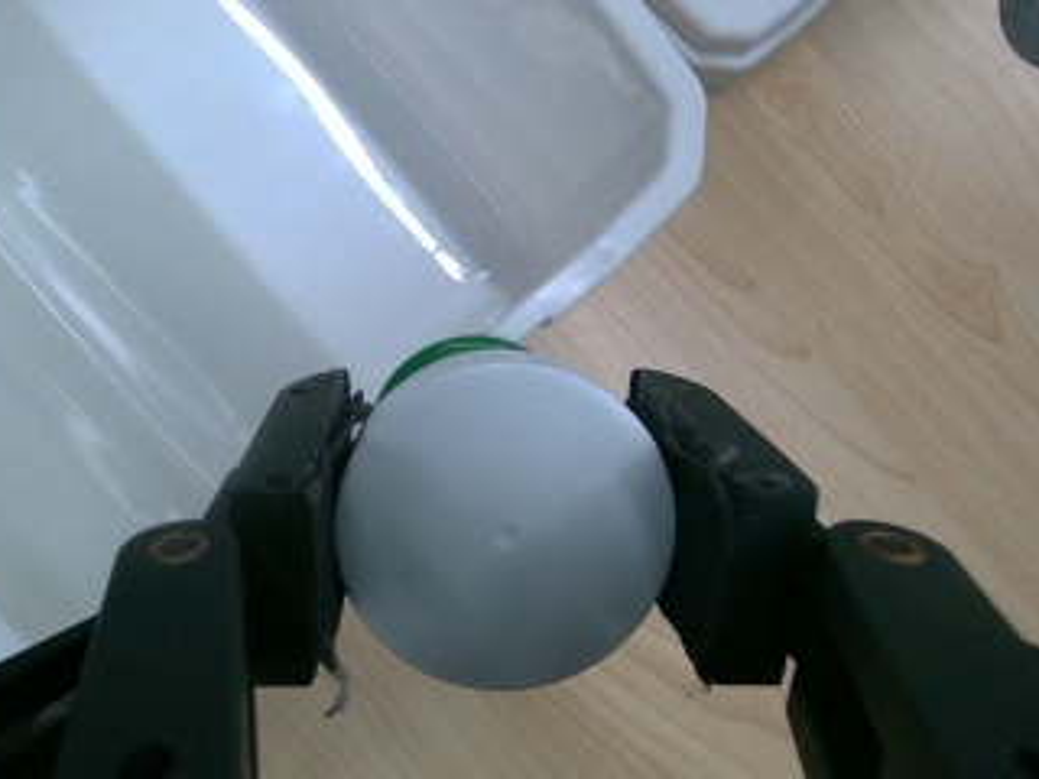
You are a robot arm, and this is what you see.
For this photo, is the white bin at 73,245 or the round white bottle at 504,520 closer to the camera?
The round white bottle.
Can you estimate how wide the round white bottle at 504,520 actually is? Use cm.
About 4.0 cm.
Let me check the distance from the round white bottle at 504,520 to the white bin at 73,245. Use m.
About 0.231 m.
